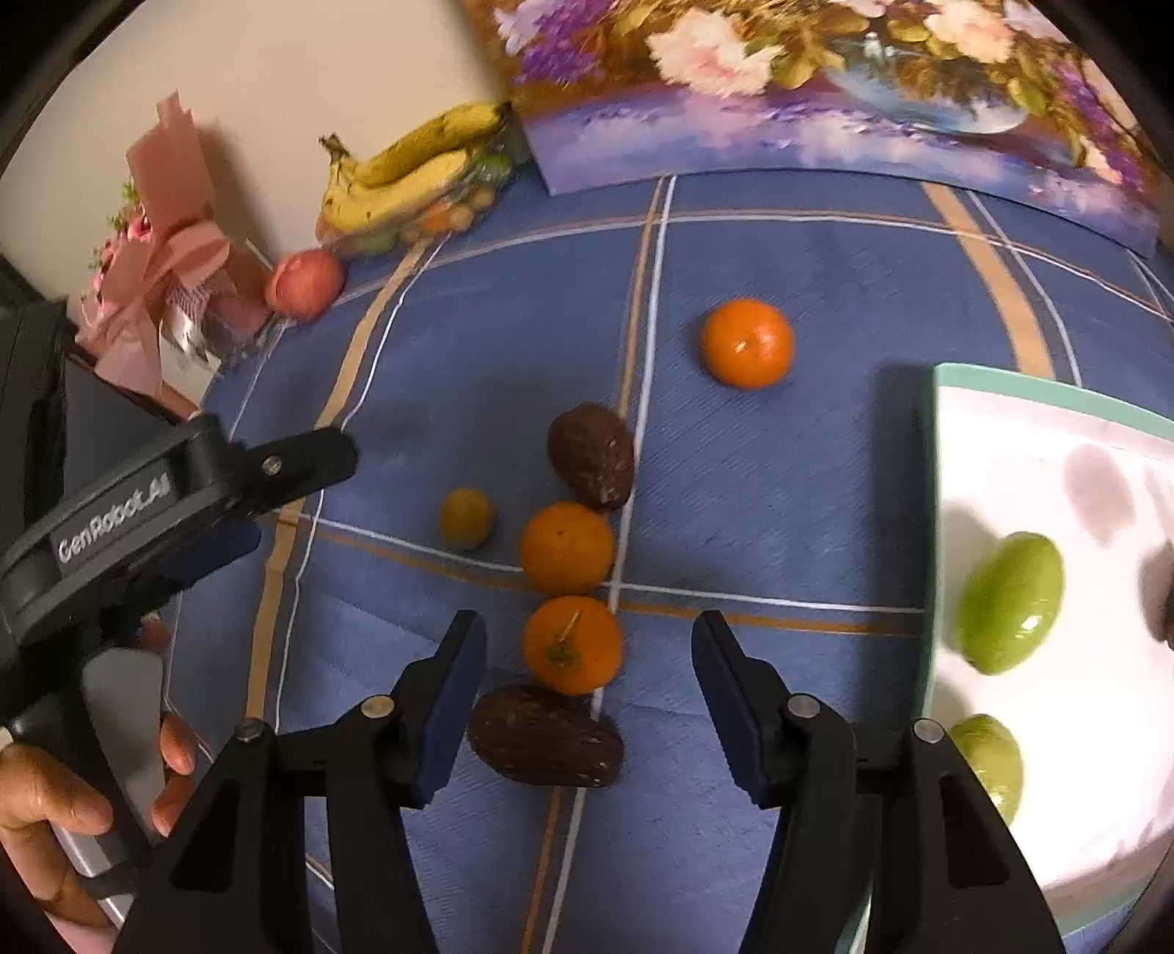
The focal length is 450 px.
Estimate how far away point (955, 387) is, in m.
0.140
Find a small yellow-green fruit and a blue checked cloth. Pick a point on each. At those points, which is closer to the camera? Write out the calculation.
Small yellow-green fruit: pixel (466, 518), depth ≈ 18.7 cm
Blue checked cloth: pixel (806, 478), depth ≈ 16.0 cm
Compare the depths: 16.0 < 18.7
Answer: blue checked cloth
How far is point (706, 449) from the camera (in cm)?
17.9
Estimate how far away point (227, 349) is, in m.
0.413
